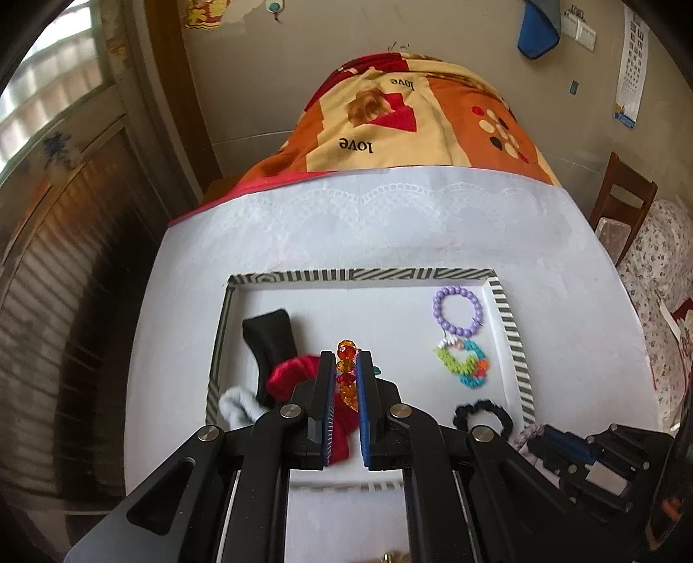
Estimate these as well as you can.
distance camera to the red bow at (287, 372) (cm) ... 21.8
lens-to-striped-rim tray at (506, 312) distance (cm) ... 27.4
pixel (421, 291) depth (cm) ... 32.5
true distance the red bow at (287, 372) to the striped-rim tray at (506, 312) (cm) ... 25.1
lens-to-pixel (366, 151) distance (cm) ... 37.3
